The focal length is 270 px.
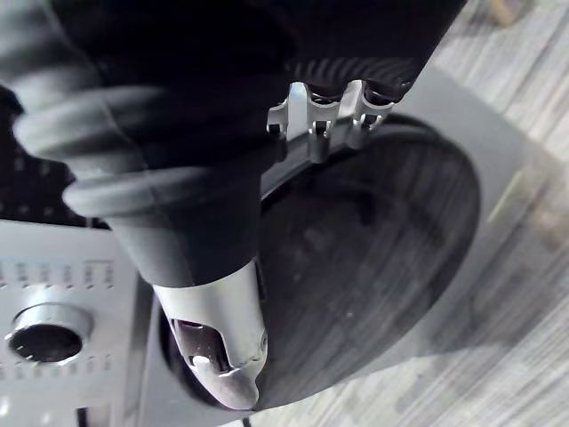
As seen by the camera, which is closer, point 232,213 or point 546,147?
point 232,213

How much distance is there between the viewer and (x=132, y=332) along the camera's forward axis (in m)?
0.215

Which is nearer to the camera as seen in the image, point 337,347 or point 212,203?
point 212,203

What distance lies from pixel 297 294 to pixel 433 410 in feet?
2.063

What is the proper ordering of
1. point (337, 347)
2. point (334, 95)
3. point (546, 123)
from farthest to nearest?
point (546, 123)
point (337, 347)
point (334, 95)

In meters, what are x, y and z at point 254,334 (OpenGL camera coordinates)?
(-0.007, -0.035, -0.086)

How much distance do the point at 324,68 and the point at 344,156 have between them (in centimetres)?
11.5

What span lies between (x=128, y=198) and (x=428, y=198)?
27.5 centimetres

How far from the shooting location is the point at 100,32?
3.8 centimetres

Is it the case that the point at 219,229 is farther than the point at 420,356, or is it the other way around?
the point at 420,356

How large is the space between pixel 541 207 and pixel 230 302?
637 mm

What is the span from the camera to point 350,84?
0.143 m

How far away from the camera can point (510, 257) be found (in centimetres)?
51.1

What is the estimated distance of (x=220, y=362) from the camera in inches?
3.24

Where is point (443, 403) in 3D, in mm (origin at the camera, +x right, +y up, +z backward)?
(376, -407, -600)

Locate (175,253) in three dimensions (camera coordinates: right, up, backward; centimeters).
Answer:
(-2.3, -0.7, -6.2)

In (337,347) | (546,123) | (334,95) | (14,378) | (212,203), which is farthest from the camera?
(546,123)

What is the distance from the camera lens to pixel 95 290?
0.624 feet

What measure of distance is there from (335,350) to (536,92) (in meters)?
0.588

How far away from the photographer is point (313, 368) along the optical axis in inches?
13.38

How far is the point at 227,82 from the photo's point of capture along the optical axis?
0.050 metres

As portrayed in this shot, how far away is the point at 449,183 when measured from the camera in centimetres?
26.6

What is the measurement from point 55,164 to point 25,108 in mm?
121
